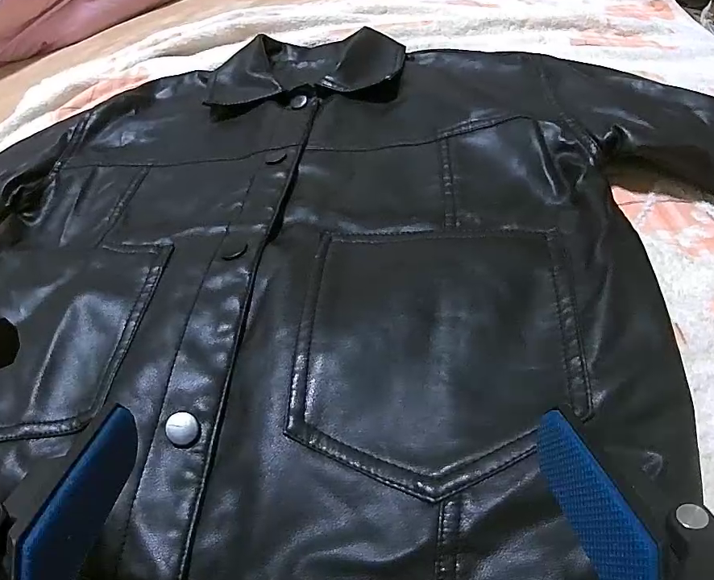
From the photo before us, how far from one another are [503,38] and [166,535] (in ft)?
1.86

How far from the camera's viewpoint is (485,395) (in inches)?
7.90

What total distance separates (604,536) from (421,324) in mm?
157

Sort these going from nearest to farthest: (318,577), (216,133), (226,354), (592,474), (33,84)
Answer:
(592,474) → (318,577) → (226,354) → (216,133) → (33,84)

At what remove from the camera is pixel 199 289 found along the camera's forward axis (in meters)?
0.26

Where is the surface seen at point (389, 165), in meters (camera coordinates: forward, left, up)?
(0.338, -0.023, 0.087)

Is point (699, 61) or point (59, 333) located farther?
point (699, 61)

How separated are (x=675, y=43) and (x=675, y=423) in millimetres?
554

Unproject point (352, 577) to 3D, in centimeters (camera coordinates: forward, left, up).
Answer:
(16.1, 0.1, -10.6)

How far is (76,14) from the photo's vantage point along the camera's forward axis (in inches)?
33.47

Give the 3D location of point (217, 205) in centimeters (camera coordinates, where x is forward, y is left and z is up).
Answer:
(32.6, 9.5, 5.7)

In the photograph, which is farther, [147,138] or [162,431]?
[147,138]

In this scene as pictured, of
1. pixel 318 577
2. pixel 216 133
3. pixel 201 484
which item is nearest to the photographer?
pixel 318 577

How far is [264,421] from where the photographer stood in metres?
0.21

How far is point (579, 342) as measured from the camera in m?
0.21

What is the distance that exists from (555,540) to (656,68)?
1.646 ft

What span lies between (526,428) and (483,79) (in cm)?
32.0

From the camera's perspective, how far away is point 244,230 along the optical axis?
0.30 metres

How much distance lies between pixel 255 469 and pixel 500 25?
56.0 cm

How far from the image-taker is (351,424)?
0.659 ft

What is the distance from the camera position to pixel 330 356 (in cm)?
22.4

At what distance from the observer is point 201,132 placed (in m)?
0.41

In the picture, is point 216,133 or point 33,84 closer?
point 216,133
